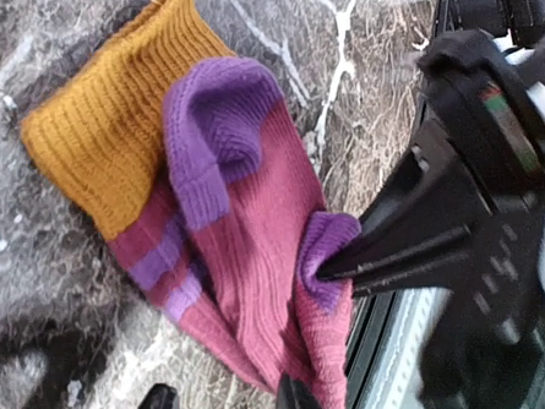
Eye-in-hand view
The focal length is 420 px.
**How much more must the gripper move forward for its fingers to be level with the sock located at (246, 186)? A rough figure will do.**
6 cm

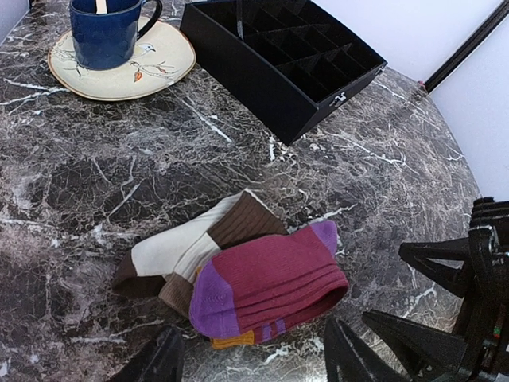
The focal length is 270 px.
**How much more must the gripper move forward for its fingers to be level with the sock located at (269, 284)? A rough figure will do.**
11 cm

